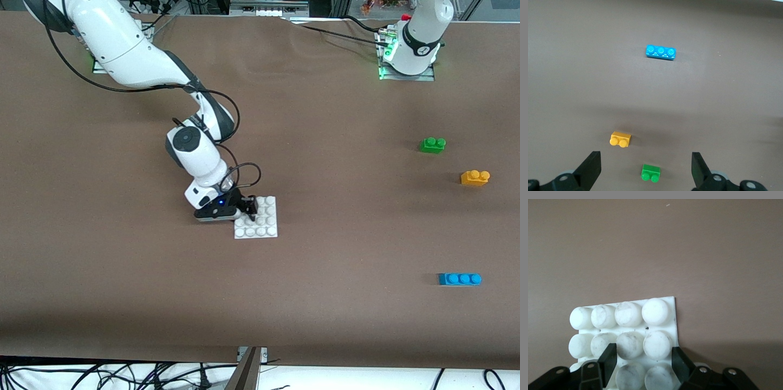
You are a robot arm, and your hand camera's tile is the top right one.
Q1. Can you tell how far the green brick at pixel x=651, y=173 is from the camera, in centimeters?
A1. Approximately 52.9cm.

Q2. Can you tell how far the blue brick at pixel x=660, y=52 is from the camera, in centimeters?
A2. Approximately 48.2cm.

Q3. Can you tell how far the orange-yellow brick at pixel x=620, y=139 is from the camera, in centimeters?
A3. Approximately 51.8cm.

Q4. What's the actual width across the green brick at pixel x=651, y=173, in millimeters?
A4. Approximately 65mm.

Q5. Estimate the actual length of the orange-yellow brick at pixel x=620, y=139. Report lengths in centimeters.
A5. Approximately 6.5cm.

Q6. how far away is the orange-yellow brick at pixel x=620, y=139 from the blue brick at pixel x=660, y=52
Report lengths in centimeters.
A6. Approximately 31.7cm.

